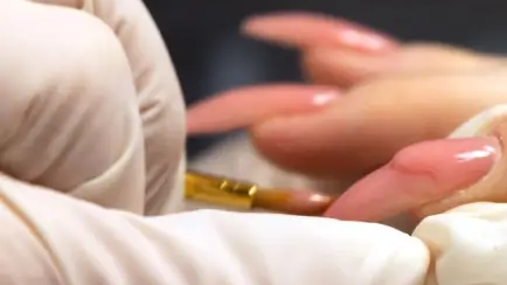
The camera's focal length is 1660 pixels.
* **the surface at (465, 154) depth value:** 0.208 m.
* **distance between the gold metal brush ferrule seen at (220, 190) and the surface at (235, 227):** 0.046 m.
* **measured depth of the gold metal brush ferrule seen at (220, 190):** 0.233 m.
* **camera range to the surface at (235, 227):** 0.188 m.
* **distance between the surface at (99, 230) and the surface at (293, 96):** 0.087 m.
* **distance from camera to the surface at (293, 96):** 0.267 m.
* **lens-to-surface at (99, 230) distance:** 0.183 m.
